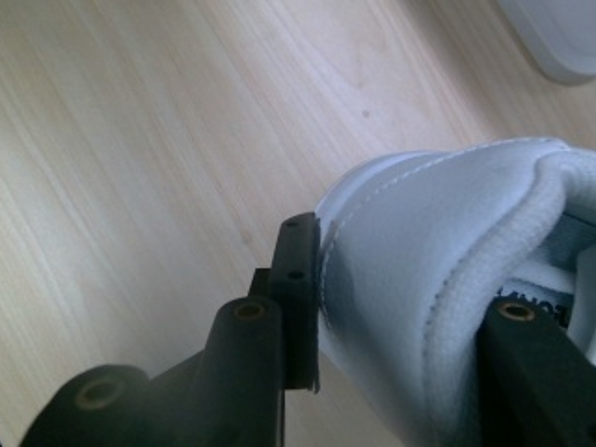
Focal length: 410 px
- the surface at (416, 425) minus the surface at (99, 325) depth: -12.7cm
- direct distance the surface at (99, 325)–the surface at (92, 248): 3.7cm
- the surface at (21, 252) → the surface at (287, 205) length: 13.2cm
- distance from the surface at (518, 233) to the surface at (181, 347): 16.8cm
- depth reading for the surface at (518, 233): 7.5cm
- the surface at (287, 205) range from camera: 19.8cm
